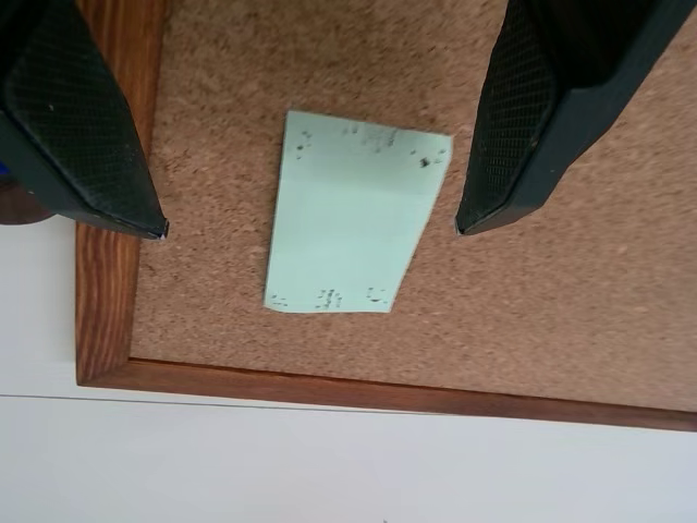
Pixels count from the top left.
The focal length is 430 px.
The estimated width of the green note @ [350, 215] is 5.0 cm.
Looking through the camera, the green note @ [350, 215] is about 13.8 cm away.
